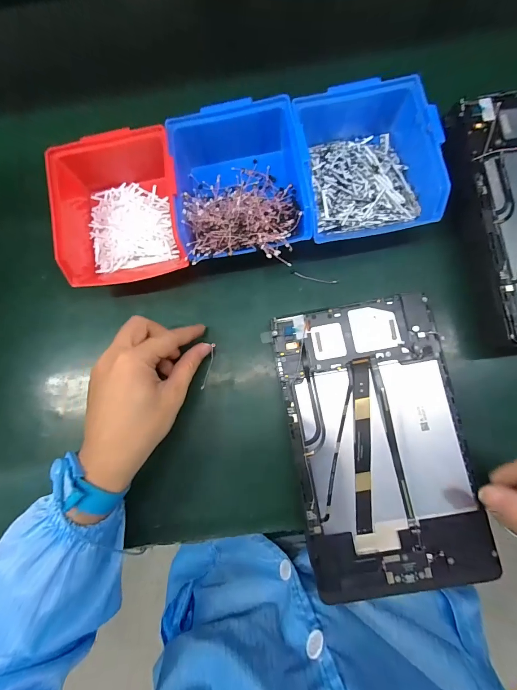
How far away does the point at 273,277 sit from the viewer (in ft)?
1.16

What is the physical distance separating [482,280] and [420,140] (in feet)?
0.47

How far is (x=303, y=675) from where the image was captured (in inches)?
10.22

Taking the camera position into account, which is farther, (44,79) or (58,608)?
(44,79)

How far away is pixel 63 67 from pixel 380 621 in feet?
2.71

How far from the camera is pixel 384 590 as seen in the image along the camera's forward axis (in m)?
0.27

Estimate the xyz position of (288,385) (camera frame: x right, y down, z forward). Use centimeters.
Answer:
(2.8, 3.8, 30.7)

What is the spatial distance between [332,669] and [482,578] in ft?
0.46

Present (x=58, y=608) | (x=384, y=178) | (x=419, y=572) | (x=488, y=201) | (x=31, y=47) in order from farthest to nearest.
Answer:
1. (x=31, y=47)
2. (x=384, y=178)
3. (x=488, y=201)
4. (x=419, y=572)
5. (x=58, y=608)

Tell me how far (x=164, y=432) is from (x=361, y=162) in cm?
33.2

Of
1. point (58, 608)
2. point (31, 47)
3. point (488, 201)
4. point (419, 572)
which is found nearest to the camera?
point (58, 608)

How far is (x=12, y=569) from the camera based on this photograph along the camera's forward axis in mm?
228

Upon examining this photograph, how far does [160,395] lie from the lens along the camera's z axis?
0.27 m

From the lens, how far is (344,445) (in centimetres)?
29.6

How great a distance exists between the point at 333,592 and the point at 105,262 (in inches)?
14.89

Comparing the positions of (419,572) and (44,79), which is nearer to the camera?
(419,572)

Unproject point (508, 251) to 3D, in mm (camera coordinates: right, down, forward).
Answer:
(222, -83, 293)

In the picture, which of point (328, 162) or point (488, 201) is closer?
point (488, 201)

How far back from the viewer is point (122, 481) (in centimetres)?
25.2

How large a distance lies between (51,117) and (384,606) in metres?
0.80

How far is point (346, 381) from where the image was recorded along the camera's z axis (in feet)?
1.00

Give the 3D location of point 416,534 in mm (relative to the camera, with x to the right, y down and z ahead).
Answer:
(133, 159, 278)

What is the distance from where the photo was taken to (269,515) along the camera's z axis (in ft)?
1.01
